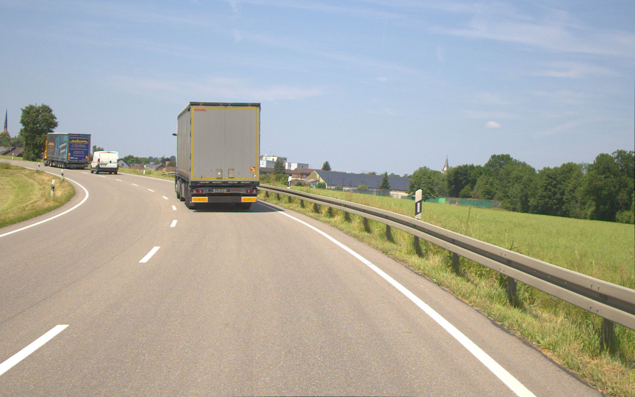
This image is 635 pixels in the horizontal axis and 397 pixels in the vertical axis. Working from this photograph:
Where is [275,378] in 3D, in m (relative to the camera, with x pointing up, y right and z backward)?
(-1.38, -0.30, -8.59)

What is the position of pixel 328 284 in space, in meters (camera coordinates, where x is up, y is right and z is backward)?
(-1.24, 0.19, -15.73)

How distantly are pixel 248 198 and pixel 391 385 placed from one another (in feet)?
106

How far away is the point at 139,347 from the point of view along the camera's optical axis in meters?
10.0

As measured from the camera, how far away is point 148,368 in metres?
8.89

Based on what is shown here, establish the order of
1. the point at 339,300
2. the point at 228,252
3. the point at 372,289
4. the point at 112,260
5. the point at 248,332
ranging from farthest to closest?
1. the point at 228,252
2. the point at 112,260
3. the point at 372,289
4. the point at 339,300
5. the point at 248,332

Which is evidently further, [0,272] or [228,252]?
[228,252]

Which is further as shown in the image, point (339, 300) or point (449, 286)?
point (449, 286)

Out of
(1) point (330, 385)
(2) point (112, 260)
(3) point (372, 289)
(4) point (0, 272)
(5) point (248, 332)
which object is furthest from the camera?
(2) point (112, 260)

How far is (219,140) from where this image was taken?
40150mm

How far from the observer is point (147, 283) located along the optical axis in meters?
15.8

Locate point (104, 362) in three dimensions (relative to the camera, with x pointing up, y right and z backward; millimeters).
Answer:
(-1354, -1719, -9212)

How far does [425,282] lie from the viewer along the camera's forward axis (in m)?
16.0

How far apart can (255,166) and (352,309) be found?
2771 centimetres

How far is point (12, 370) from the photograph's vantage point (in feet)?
28.8

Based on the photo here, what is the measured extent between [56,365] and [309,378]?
6.92 feet

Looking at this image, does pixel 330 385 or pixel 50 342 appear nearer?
pixel 330 385

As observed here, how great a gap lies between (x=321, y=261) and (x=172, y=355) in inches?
401

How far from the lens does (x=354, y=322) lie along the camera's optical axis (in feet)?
38.5

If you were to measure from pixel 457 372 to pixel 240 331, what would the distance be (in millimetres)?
2840

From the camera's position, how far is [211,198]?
132 ft

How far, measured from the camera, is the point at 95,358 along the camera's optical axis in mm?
9335

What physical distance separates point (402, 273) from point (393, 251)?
4.80 meters
